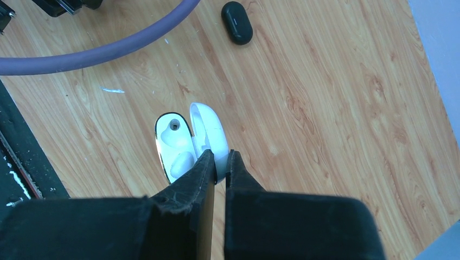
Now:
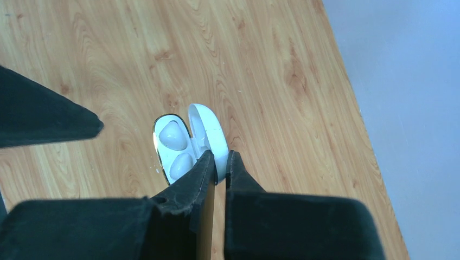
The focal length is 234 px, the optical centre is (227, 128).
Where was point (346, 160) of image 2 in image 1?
[382, 30]
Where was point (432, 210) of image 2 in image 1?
out of view
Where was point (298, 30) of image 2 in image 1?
out of view
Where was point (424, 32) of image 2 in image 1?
out of view
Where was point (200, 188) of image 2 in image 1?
on the gripper
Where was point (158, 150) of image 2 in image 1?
moved
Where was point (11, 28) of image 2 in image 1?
out of view
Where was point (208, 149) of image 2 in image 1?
moved
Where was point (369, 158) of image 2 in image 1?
[409, 28]
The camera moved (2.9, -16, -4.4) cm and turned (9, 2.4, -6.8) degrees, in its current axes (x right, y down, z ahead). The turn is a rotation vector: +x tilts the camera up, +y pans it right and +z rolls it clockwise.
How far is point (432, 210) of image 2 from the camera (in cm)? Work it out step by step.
Same point in image 1: out of view, so can't triangulate
Depth by eye ≈ 48.7 cm
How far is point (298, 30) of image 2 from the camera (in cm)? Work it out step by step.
Same point in image 1: out of view, so can't triangulate
Depth by eye ≈ 53.9 cm
